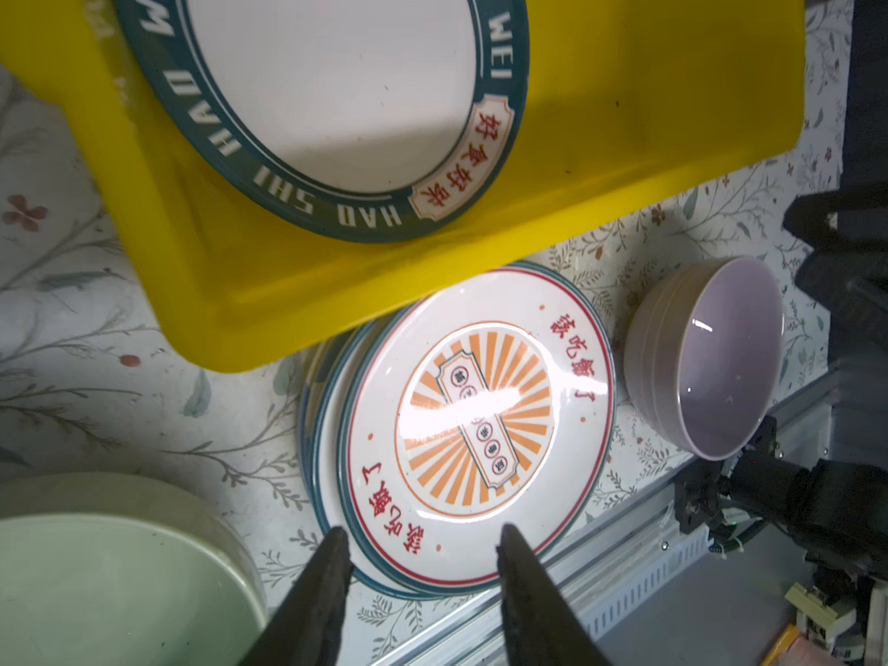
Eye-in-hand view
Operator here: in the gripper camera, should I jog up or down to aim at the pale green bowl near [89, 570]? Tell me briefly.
Down in the wrist-cam view.
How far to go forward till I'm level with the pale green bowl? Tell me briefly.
5.5 cm in the pointing direction.
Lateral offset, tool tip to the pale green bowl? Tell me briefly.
Around 16.0 cm to the left.
